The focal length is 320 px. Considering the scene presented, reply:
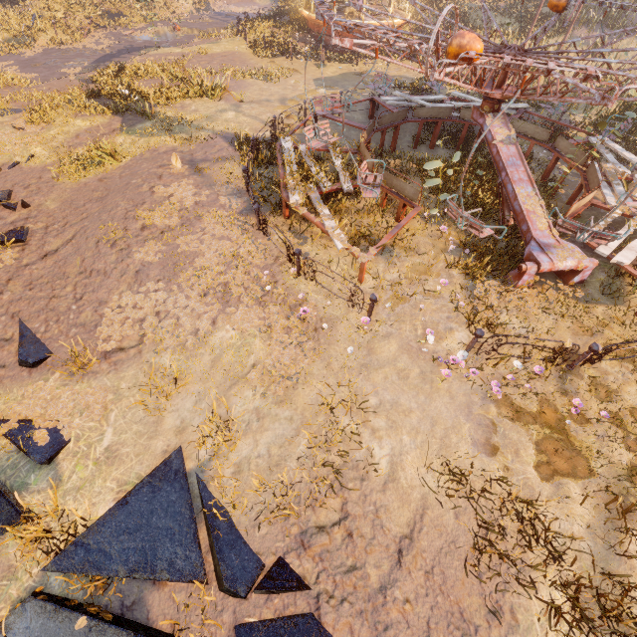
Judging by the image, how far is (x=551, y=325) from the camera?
677 cm

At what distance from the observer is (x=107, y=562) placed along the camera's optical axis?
396 centimetres

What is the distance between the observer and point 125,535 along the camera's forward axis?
164 inches

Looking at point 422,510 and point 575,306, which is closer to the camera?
point 422,510

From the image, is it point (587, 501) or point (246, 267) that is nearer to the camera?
point (587, 501)

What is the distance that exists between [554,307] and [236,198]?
8589 millimetres

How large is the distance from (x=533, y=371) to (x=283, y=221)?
6.80 meters

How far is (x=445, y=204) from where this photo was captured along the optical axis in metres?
9.59

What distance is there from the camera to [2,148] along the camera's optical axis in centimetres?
1103

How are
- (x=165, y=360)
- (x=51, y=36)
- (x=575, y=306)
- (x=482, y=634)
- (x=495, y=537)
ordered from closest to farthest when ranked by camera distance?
(x=482, y=634), (x=495, y=537), (x=165, y=360), (x=575, y=306), (x=51, y=36)

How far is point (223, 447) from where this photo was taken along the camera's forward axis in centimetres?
529

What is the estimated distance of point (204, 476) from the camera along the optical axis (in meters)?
4.64

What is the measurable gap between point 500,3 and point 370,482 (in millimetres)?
38749

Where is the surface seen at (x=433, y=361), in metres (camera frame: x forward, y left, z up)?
(6.00, -2.16, -0.82)

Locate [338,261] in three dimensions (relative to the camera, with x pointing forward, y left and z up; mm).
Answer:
(7395, -474, 1329)

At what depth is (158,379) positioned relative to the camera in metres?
5.97

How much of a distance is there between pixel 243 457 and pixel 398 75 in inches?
853

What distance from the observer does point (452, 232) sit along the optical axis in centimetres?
877

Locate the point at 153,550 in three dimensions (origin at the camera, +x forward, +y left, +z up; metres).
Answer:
(4.14, 2.14, -3.02)

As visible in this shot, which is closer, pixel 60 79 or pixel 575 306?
pixel 575 306

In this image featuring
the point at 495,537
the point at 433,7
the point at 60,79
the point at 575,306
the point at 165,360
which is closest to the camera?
the point at 495,537

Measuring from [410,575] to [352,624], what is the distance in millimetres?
930

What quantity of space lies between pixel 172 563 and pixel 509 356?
237 inches
